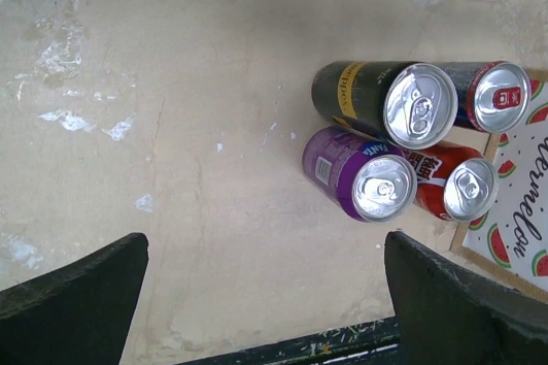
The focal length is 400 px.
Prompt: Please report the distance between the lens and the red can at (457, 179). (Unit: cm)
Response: 31.8cm.

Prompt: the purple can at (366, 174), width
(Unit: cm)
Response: 5.8cm.

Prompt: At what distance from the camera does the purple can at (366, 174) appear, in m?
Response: 0.296m.

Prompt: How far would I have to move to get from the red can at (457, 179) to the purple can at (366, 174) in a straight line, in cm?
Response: 8.1cm.

